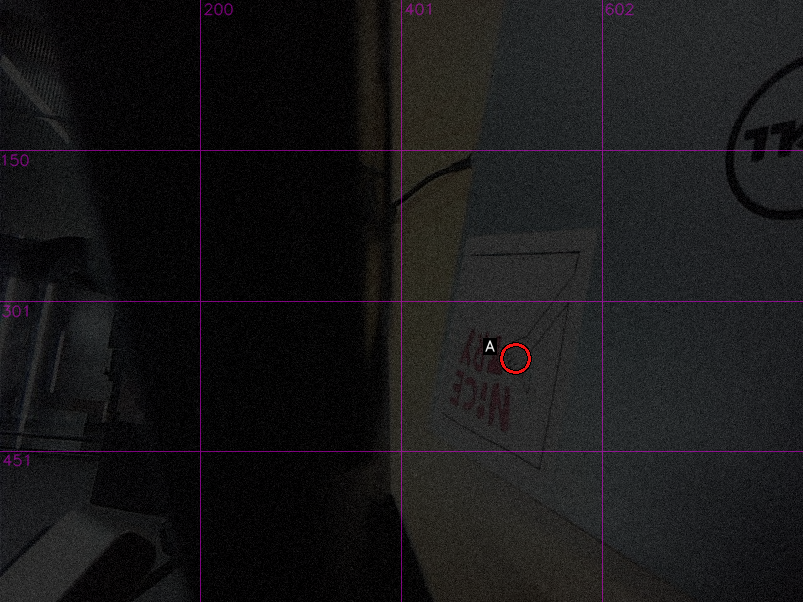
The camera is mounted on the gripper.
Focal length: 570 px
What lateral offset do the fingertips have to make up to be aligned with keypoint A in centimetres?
Right by 4.8 centimetres

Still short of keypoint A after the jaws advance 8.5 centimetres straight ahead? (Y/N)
Y

